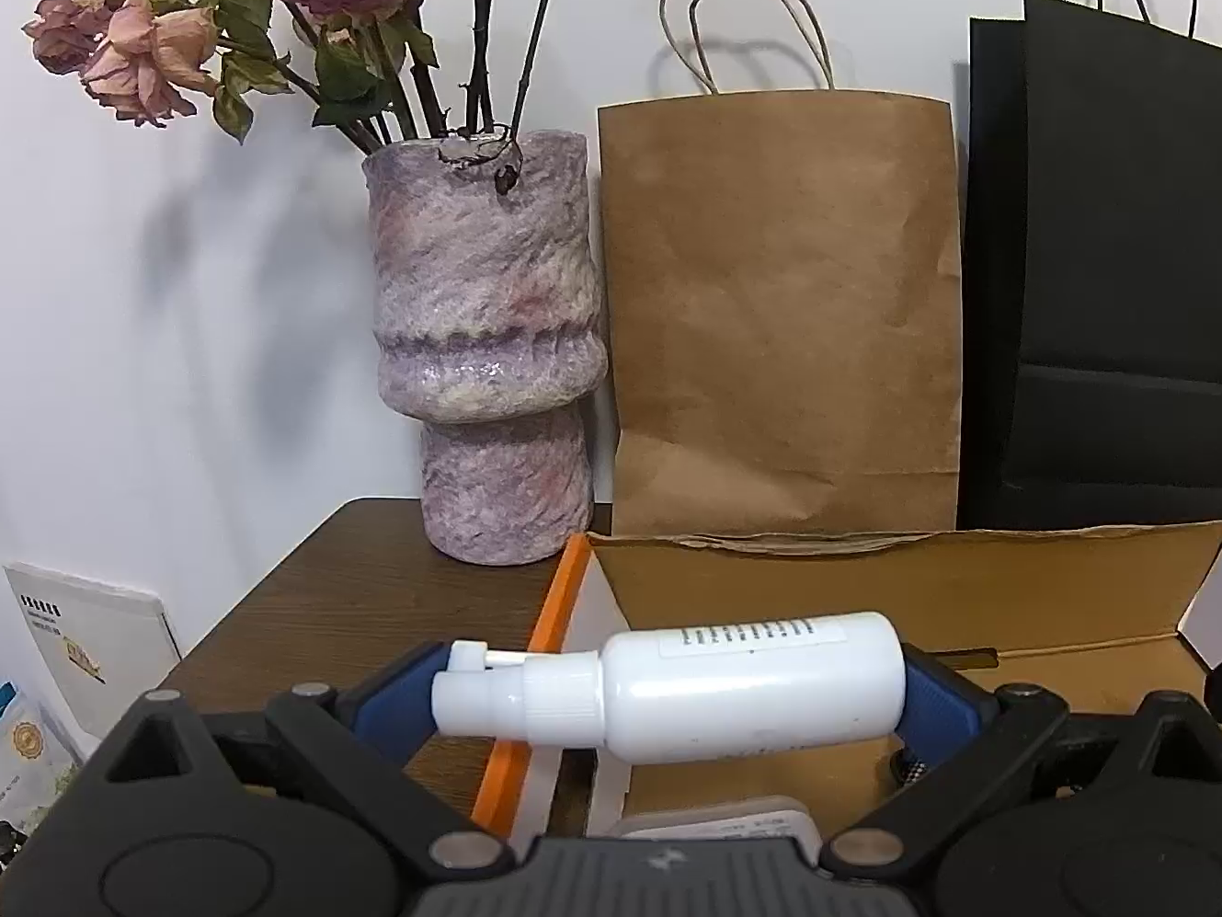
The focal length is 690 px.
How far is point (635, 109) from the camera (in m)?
0.35
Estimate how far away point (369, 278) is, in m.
0.44
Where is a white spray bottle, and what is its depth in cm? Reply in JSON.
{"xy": [702, 688], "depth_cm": 12.4}
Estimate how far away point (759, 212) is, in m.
0.35
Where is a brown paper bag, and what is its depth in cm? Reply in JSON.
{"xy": [784, 309], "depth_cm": 35.6}
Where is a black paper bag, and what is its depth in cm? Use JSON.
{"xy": [1161, 281], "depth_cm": 27.9}
